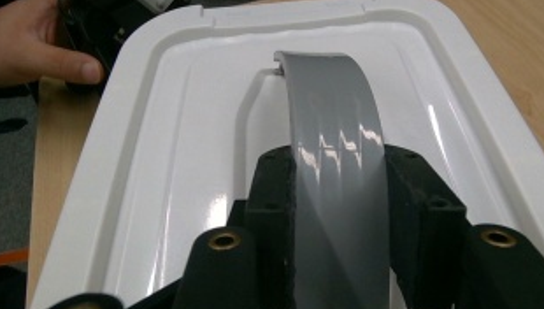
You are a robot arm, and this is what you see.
Query: Tell me: the spot at pixel (209,257) or the grey handle at (332,157), which is nearer the camera?
Result: The spot at pixel (209,257)
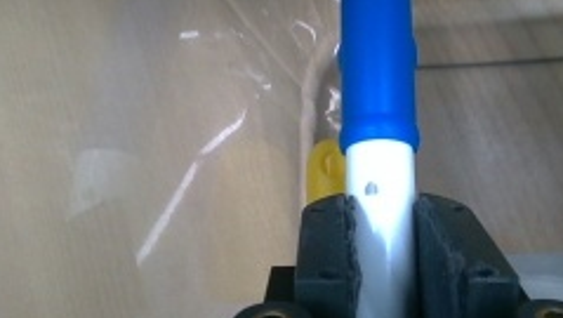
Query: Tell me: the spot at pixel (36,140) or the spot at pixel (361,241), which is nearer the camera?
Result: The spot at pixel (361,241)
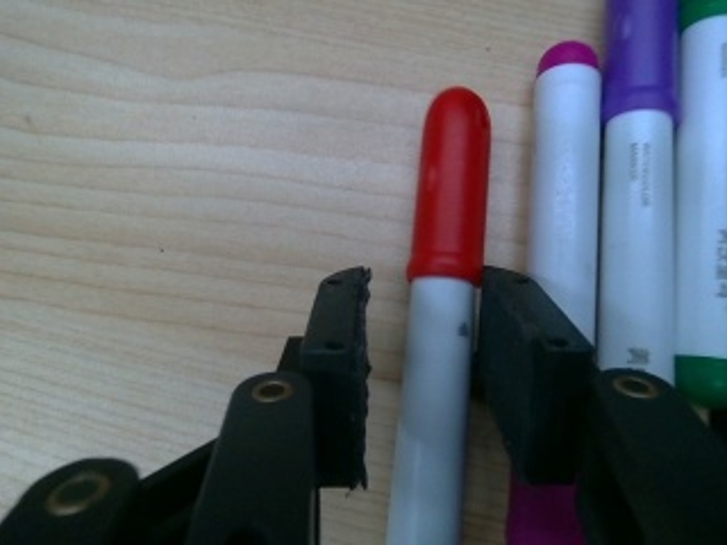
Query: Tell me: the spot at pixel (482,80) or the red-capped marker at (444,282), which is nearer the camera?
Result: The red-capped marker at (444,282)
